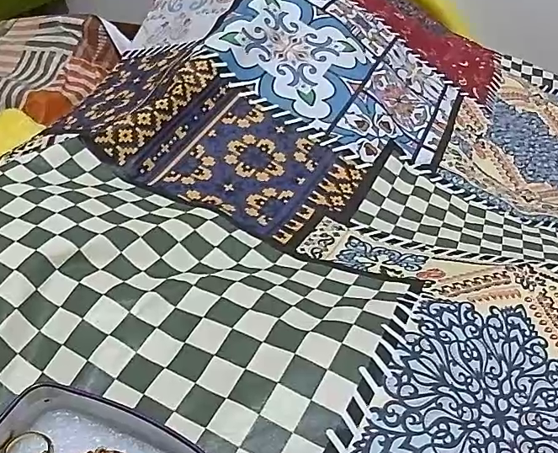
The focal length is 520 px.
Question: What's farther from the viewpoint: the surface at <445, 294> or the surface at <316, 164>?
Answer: surface at <316, 164>

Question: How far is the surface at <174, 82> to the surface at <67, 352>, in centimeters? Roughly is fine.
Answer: 23

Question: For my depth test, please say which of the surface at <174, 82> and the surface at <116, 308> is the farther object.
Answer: surface at <174, 82>

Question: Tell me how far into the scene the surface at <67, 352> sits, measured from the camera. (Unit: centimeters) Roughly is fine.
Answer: 20

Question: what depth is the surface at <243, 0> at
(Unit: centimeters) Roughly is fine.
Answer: 45

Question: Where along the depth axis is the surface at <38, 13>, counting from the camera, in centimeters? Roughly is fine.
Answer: 145

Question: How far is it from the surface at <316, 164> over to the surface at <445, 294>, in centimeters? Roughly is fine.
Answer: 15

